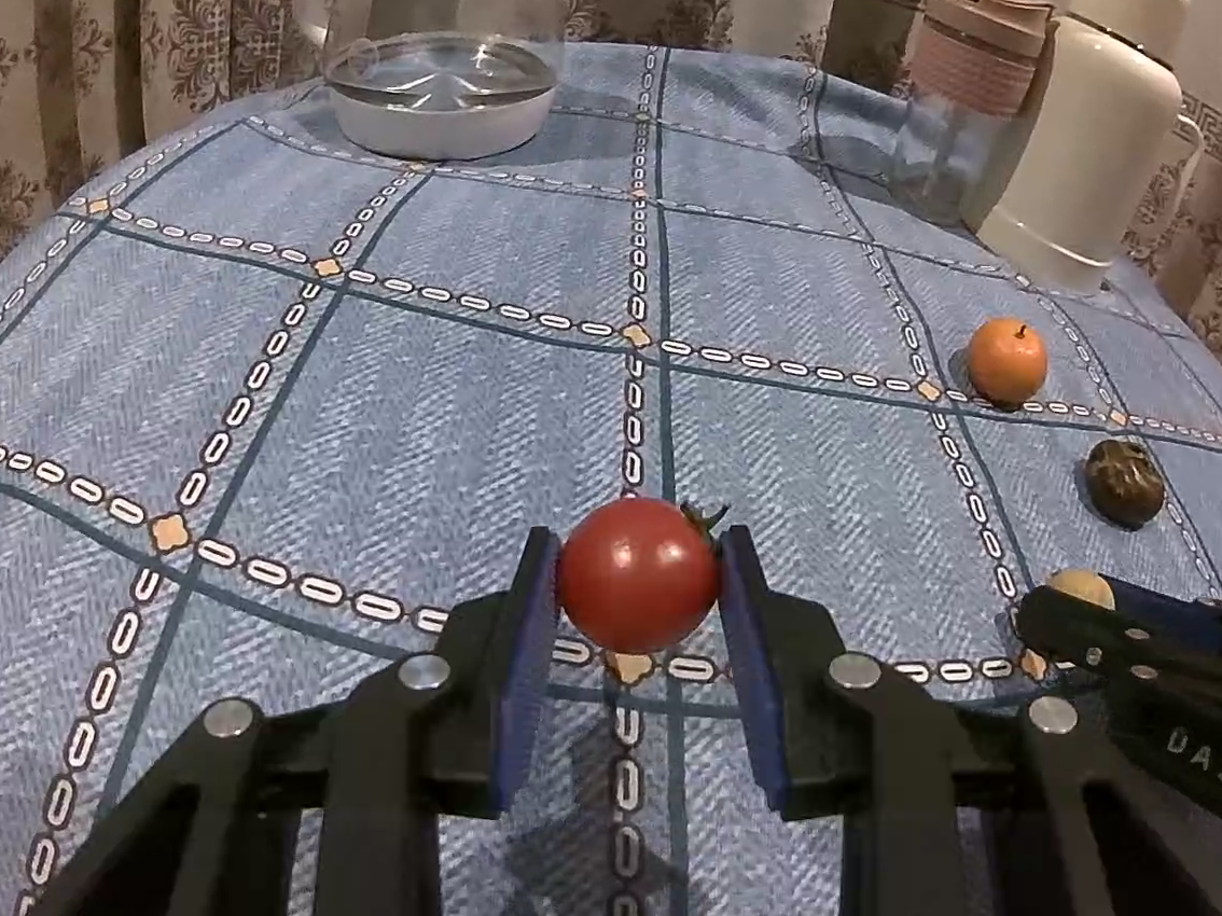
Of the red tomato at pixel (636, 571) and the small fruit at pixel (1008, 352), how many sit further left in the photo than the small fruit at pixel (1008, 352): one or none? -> one
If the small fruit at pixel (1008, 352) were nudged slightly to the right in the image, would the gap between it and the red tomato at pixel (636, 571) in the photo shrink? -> no
